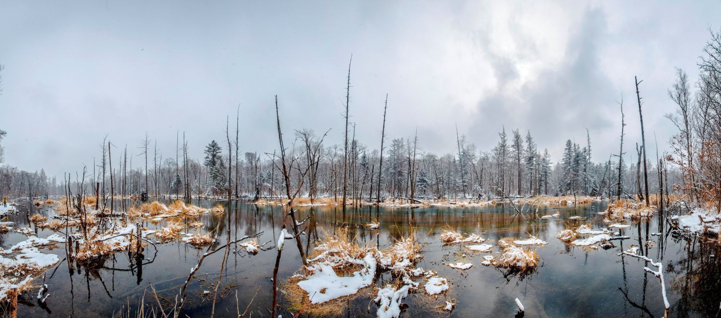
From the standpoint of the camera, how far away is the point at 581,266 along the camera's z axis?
8631 millimetres

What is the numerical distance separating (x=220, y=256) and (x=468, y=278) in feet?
27.4

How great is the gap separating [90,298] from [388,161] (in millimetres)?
48304

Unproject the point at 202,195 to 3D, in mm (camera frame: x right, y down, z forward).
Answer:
(-30193, 6966, 57637)

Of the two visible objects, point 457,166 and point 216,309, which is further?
point 457,166

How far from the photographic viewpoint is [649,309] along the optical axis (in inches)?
229

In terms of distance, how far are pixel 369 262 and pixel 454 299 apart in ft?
7.73

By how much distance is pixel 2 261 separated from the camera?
27.9 feet

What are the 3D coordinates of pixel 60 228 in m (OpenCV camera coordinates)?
(-15.53, 3.62, 15.90)

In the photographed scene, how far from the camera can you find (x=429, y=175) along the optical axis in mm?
57063

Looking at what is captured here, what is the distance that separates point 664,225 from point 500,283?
48.1 ft

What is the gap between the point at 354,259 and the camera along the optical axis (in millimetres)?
8362

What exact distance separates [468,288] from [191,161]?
8120cm

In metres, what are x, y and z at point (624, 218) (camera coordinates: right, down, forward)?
(16.10, 3.64, 17.13)

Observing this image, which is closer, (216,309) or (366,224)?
(216,309)

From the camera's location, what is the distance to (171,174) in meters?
77.5

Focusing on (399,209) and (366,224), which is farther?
(399,209)

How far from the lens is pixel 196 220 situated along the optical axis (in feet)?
63.7

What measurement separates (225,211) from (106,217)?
302 inches

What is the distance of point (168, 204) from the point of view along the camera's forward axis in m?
35.5

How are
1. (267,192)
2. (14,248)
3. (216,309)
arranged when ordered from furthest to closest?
(267,192)
(14,248)
(216,309)

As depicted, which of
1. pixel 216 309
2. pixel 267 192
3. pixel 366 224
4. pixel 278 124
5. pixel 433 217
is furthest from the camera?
pixel 267 192

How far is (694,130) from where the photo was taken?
19.3 m
